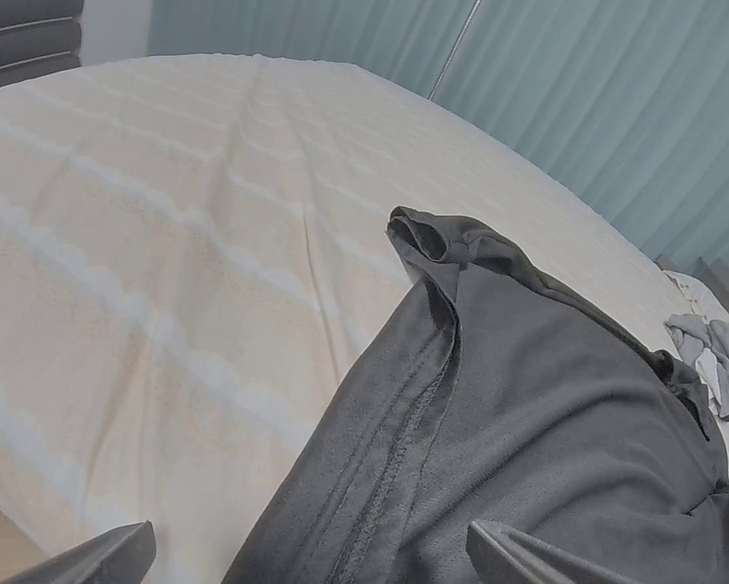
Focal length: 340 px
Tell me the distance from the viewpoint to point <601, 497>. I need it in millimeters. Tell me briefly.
In this image, the depth of point <601, 497> is roughly 169 mm.

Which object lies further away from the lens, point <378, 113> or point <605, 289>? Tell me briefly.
For point <378, 113> versus point <605, 289>, the deeper object is point <378, 113>.

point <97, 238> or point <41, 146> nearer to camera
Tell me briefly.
Of point <97, 238> and point <41, 146>, the one in front from the camera's view is point <97, 238>.

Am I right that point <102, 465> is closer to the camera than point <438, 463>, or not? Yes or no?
yes

